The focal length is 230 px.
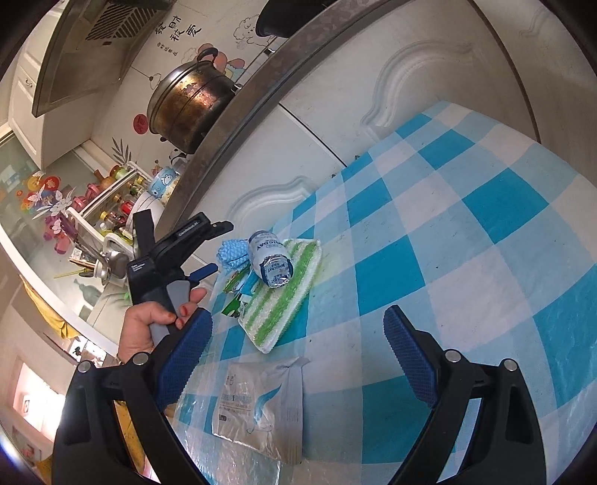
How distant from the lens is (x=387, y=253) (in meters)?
0.187

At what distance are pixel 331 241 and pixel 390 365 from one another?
0.535 feet

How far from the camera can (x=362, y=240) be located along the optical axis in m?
0.222

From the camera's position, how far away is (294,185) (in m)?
0.406

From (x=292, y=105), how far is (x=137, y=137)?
0.993 m

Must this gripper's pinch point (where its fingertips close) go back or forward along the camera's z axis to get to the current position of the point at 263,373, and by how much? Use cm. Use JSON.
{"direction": "forward", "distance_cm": 4.4}

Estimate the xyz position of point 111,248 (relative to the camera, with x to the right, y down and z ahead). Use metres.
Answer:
(-0.625, 0.004, 0.569)

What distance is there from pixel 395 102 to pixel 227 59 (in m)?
0.718

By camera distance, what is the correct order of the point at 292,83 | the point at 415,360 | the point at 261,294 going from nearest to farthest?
the point at 415,360, the point at 261,294, the point at 292,83

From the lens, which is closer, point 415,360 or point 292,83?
point 415,360

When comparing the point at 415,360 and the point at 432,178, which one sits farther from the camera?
the point at 432,178

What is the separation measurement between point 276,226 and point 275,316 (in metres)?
0.246

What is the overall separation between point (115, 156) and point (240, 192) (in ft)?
3.537

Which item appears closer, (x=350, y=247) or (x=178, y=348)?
(x=178, y=348)

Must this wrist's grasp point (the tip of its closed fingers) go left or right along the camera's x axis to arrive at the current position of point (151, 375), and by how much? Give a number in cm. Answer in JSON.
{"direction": "left", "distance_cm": 5.3}

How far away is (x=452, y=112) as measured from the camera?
0.218m

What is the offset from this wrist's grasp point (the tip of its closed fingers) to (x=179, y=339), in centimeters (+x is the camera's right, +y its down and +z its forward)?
(-5.1, 0.1, -5.0)

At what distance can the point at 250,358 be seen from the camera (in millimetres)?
240

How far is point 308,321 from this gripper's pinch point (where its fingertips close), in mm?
87

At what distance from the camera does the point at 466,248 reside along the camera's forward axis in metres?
0.127

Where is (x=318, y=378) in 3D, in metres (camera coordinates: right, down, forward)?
(0.014, 0.102, 0.157)

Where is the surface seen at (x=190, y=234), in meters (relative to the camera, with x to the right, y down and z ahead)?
(-0.116, -0.013, 0.223)

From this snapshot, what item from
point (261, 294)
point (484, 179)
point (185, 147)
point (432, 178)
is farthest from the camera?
point (185, 147)

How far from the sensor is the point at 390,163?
265 mm

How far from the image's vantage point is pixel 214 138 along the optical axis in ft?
1.066

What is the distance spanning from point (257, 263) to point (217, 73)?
0.577m

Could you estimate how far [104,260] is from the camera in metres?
0.537
